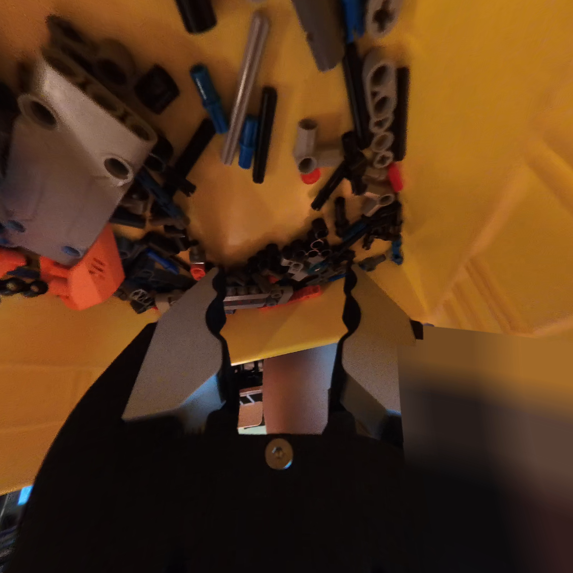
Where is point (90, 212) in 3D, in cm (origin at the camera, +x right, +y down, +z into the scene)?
(-6.3, -2.4, 7.7)

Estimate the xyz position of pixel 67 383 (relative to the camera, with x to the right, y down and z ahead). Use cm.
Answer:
(-11.8, 5.3, 13.0)

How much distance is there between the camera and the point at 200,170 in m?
0.090

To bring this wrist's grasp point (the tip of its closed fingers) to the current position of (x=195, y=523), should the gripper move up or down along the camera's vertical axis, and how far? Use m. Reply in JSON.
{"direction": "down", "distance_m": 0.055}

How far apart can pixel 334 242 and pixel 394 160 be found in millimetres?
57

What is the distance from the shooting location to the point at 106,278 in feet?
0.361

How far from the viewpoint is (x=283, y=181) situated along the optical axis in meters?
0.100

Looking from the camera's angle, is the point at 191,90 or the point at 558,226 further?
the point at 191,90

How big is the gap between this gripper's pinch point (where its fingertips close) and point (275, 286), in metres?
0.023

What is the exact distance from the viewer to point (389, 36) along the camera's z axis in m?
0.062

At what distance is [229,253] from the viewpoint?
14.0 centimetres

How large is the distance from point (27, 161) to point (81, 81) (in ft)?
0.093

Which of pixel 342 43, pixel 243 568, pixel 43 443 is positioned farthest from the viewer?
pixel 43 443

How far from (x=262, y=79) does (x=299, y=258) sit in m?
0.089

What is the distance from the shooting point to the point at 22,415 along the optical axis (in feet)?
0.367

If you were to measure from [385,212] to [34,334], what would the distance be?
18.4 centimetres

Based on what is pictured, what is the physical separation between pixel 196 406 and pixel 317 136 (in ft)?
0.310

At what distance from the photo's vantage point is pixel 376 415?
0.063 meters

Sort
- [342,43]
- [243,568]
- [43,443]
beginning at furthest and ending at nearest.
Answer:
[43,443] → [342,43] → [243,568]

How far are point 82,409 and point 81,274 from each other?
2.33 inches

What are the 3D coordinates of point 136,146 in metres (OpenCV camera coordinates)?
(-0.038, -0.035, 0.061)

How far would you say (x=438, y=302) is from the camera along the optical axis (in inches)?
5.03

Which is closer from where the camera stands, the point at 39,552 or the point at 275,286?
the point at 39,552

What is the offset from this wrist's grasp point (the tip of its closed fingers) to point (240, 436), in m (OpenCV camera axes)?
(-0.010, 0.048, -0.100)

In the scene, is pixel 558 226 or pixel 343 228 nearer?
pixel 558 226

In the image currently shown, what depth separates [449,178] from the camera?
0.072m

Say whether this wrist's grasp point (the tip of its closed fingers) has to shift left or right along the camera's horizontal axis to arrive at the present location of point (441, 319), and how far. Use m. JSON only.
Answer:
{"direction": "right", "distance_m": 0.087}
